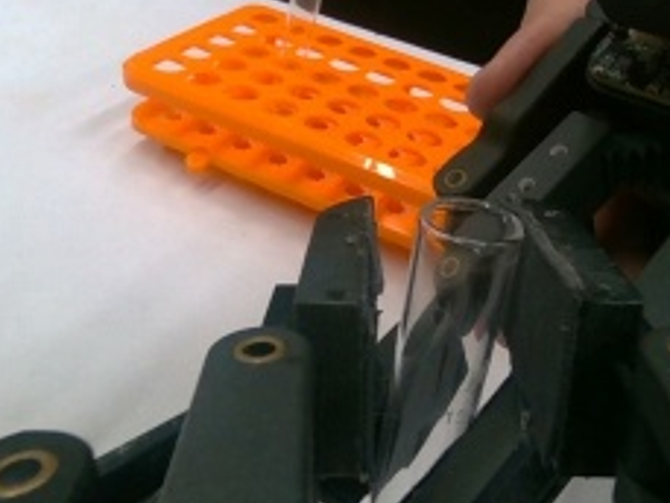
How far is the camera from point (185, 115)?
1.132 ft

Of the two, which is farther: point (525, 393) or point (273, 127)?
point (273, 127)

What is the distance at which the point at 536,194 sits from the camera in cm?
12.0

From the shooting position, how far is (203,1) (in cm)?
51.7

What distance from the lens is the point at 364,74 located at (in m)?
0.35

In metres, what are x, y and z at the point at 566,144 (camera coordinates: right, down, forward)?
(0.046, -0.021, 0.123)

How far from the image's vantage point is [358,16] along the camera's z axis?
46.52 inches

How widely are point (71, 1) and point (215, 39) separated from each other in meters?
0.19

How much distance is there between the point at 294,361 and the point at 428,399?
0.04 meters

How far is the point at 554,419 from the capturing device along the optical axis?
74 millimetres

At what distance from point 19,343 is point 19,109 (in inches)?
7.00

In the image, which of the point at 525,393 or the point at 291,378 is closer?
the point at 291,378

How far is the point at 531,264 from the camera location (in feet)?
0.27

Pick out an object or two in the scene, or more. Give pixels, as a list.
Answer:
- clear glass test tube [454, 311]

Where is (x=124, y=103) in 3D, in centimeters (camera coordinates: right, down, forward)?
(-12.5, -8.9, 38.6)

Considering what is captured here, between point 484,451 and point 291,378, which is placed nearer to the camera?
point 291,378

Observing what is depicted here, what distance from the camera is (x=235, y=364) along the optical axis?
7.1cm
